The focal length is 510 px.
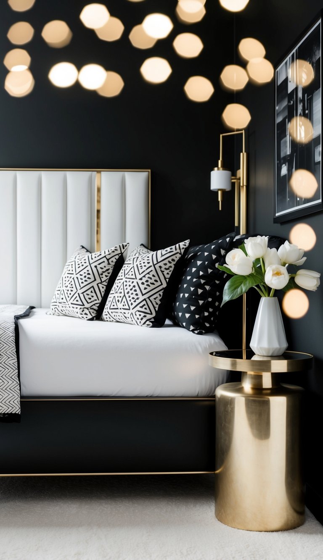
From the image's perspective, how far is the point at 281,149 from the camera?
2365 millimetres

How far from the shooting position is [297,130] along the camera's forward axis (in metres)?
2.14

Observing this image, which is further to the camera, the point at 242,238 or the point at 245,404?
the point at 242,238

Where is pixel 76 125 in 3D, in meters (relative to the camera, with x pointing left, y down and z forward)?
(0.54, -0.99, 3.26)

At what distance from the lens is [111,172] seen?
3.21 meters

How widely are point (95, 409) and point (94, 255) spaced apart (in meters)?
0.96

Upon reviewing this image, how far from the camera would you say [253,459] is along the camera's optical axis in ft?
5.67

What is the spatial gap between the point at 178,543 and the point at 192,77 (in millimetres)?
2731

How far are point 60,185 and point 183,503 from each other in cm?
204

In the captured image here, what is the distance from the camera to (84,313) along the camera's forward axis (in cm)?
251

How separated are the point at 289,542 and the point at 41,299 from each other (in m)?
2.06

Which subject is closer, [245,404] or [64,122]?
[245,404]

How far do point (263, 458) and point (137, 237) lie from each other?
179cm

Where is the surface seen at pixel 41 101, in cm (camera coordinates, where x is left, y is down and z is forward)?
(77, -114, 326)

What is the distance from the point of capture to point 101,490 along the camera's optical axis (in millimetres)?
2078

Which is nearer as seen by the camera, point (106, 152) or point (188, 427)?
point (188, 427)

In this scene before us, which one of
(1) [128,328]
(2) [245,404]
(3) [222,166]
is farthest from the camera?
(3) [222,166]

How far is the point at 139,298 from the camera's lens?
7.46 feet

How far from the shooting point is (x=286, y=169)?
229cm

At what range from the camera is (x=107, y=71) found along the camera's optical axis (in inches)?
129

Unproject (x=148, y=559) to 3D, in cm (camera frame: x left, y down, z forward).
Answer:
(4, 86, 156)

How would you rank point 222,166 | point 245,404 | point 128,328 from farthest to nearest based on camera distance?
point 222,166
point 128,328
point 245,404

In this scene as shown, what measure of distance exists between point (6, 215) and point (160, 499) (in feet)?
6.54
